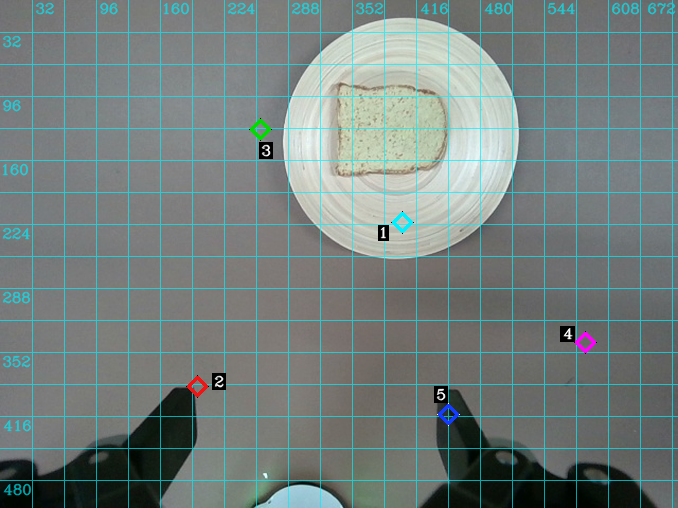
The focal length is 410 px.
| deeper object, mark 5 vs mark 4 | mark 4 |
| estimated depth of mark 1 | 56.9 centimeters |
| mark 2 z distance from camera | 66.6 centimeters |
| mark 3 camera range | 57.4 centimeters |
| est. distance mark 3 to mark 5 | 51.8 centimeters |
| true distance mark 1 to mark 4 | 33.7 centimeters |
